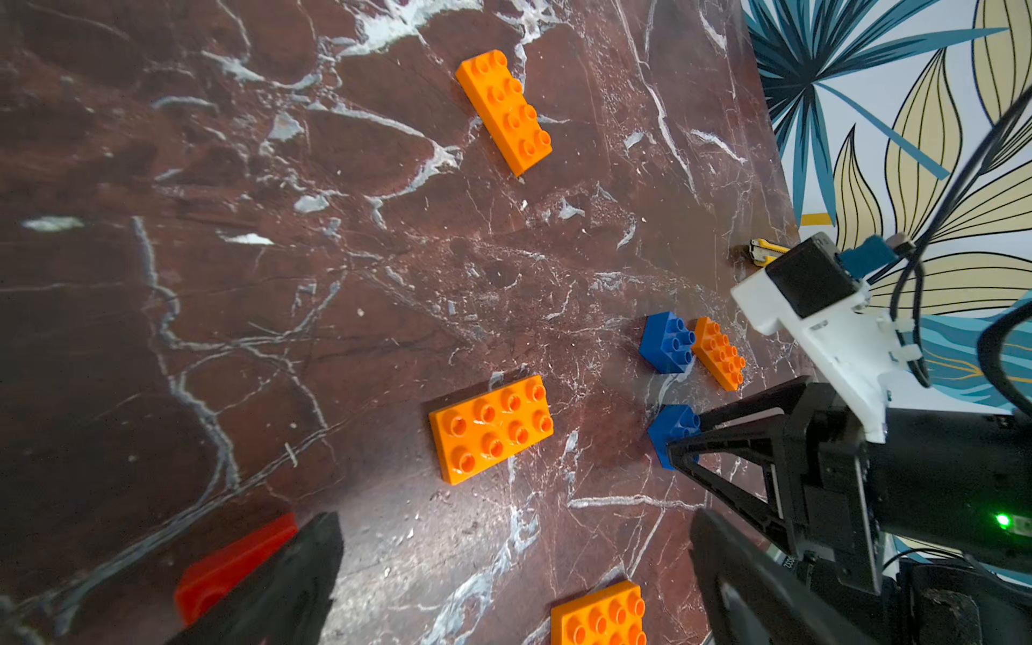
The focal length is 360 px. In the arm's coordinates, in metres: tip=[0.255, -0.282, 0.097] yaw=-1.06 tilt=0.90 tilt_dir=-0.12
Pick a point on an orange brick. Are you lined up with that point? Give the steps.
Orange brick: at (489, 84)
Spot straight below the gripper: (402, 478)
Offset right in the picture: about 0.032 m
Offset up in the picture: about 0.200 m
Picture right, in the arm's axes = (cos(yaw), sin(yaw)) = (cos(-1.06), sin(-1.06)) = (0.489, -0.872)
Picture up, in the arm's axes = (-sin(yaw), cos(yaw)) = (0.872, 0.489)
Move = offset right * picture right + offset up * picture up = 0.032 * (0.489, -0.872) + 0.200 * (0.872, 0.489) = (0.190, 0.070) m
Target = tip + move = (0.255, -0.282) + (0.190, 0.070) = (0.445, -0.212) m
Length of the move = sqrt(0.190^2 + 0.070^2) = 0.202 m
Lined up (within 0.02 m)? 0.202 >= 0.02, so no
